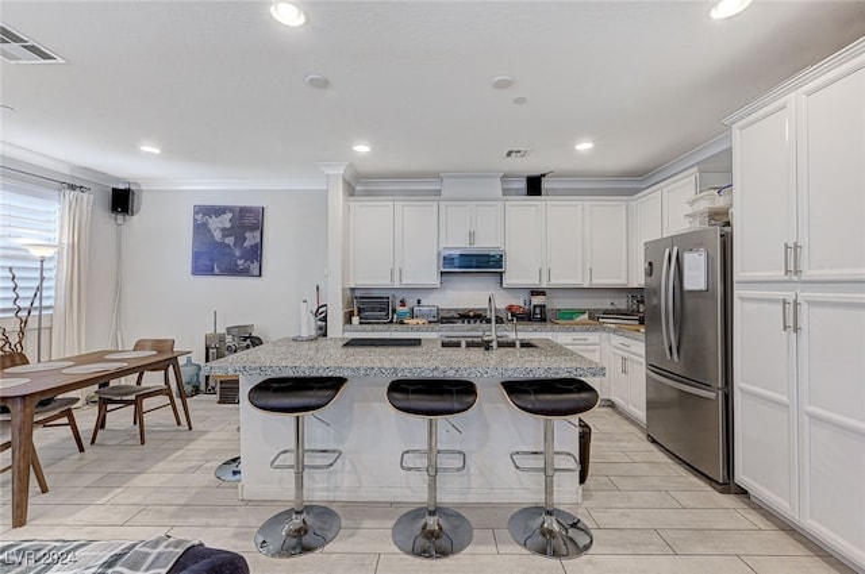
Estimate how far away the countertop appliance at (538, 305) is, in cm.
465.6
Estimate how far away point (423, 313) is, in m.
4.54
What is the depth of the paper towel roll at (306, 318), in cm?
290.6
